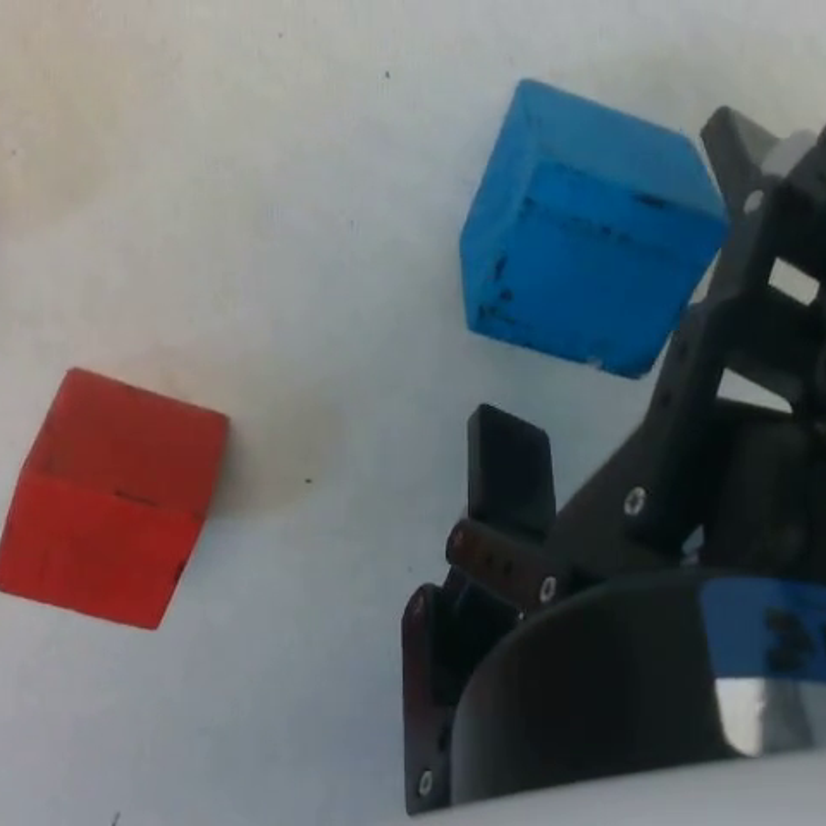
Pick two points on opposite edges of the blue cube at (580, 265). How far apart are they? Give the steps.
Physical size ≈ 6.6 cm
Edges: (549, 353), (634, 117)
Size in pixels = √((634 - 549)² + (353 - 117)²) = 251 px
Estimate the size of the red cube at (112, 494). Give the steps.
Physical size ≈ 6.8 cm
Edges: (75, 612), (146, 391)
Size in pixels = √((146 - 75)² + (612 - 391)²) = 232 px
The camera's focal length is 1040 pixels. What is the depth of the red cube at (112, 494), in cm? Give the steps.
Depth = focal length · physical size / size in pixels = 1040 · 6.8 / 232 = 30.5 cm
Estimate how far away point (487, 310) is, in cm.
25.6
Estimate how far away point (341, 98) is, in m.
0.27
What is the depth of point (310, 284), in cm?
30.3
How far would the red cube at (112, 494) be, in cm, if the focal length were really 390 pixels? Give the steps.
Depth = focal length · physical size / size in pixels = 390 · 6.8 / 232 = 11.4 cm
